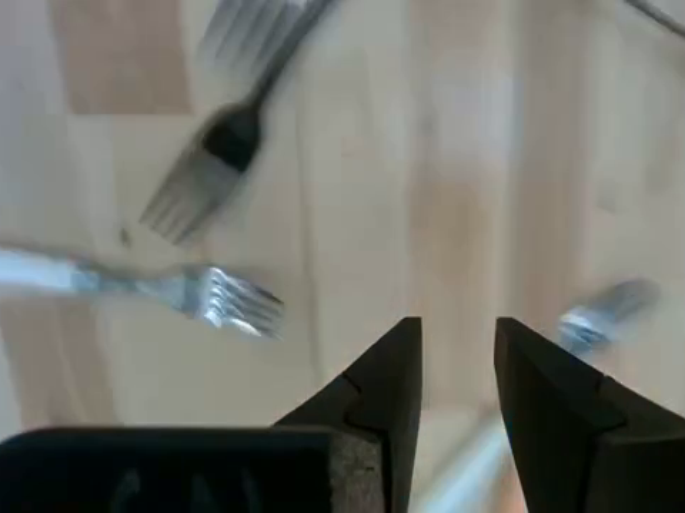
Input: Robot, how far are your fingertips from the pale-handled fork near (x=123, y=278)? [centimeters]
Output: 16.2 cm
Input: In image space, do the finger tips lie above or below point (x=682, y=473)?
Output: above
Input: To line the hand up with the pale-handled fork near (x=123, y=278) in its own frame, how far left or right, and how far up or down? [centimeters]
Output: left: 13.6 cm, then down: 2.2 cm
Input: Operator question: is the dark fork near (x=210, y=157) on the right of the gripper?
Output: no
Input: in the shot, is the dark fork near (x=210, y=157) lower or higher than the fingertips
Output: higher
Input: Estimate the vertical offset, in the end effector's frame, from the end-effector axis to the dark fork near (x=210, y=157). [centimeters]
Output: up: 2.7 cm
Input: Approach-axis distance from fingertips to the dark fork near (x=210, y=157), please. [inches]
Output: 3.9 in
